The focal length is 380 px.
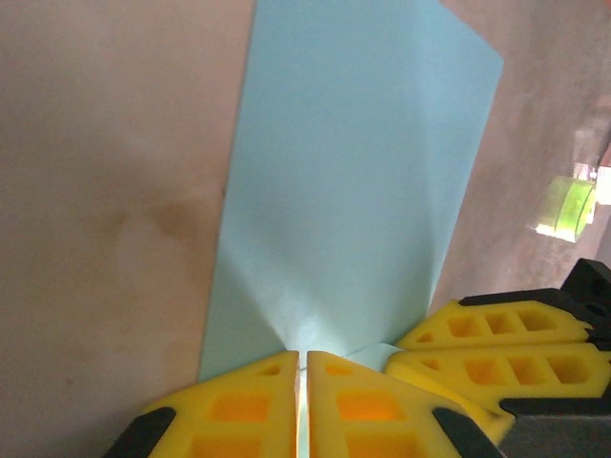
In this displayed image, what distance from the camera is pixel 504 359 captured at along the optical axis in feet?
0.377

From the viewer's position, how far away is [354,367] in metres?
0.081

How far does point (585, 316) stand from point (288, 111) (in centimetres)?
12.5

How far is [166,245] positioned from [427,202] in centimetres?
8.6

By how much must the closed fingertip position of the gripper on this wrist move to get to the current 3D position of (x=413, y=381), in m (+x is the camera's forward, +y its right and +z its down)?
(0.026, 0.036, 0.013)

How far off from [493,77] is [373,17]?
7.1cm

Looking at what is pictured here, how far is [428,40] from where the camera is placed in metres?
0.094

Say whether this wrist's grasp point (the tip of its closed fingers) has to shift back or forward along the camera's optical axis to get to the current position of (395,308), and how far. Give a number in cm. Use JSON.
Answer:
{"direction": "forward", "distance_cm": 3.3}

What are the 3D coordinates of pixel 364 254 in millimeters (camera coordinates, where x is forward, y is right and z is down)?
(103, 18, 6)

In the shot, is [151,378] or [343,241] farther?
[343,241]

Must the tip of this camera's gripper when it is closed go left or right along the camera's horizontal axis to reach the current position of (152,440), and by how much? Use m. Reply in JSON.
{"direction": "left", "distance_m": 0.023}

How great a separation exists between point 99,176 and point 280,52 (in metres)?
0.037

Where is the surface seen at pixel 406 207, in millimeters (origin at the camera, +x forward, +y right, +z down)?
(112, 32, -7)

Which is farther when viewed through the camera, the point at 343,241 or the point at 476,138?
the point at 476,138

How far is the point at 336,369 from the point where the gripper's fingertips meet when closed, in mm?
15

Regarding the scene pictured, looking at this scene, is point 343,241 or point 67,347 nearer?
point 67,347

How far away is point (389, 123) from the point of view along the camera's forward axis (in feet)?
0.306

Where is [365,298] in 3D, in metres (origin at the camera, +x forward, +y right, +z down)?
(0.110, 0.019, 0.019)

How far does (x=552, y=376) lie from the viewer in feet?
0.351

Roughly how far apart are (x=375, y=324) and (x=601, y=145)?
1.026 feet

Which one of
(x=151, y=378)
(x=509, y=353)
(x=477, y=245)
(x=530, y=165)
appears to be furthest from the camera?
(x=530, y=165)

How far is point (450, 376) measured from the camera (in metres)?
0.114

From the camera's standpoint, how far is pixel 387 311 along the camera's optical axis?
12.3cm

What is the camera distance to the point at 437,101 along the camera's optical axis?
106 mm

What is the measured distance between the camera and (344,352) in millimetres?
112

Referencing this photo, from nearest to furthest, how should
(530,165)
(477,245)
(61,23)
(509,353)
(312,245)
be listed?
(61,23) < (312,245) < (509,353) < (477,245) < (530,165)

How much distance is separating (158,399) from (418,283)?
0.313 feet
